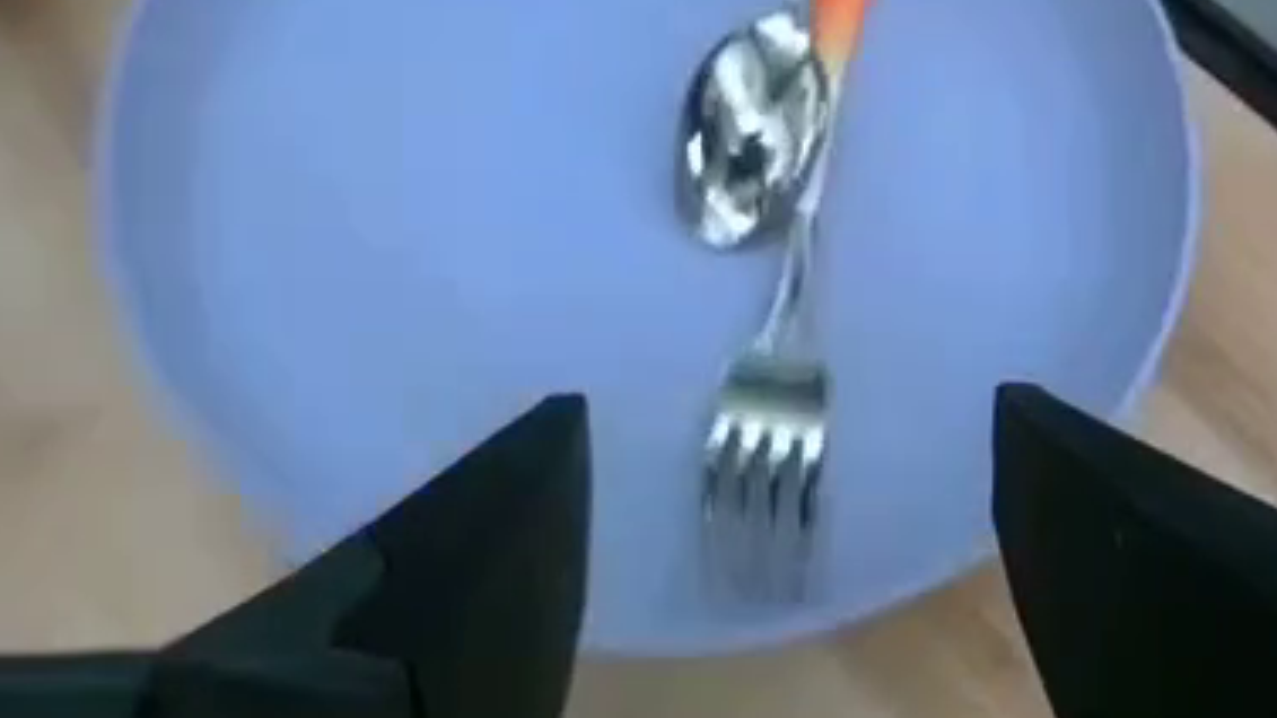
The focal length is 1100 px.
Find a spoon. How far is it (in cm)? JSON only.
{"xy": [757, 154], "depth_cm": 25.7}
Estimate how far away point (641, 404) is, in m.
0.24
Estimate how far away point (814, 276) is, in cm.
25.8
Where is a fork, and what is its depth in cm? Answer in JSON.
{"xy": [770, 435], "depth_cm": 23.4}
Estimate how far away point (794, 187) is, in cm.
25.9
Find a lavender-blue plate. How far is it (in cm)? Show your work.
Location: (438, 208)
Edge pixels: (136, 10), (1167, 334)
Size in pixels = sqrt((1167 - 136)**2 + (334 - 10)**2) = 1081 px
Actual size ~ 24.7 cm
Depth = focal length * actual size / size in pixels = 1100 * 24.7 / 1081 = 25.1 cm
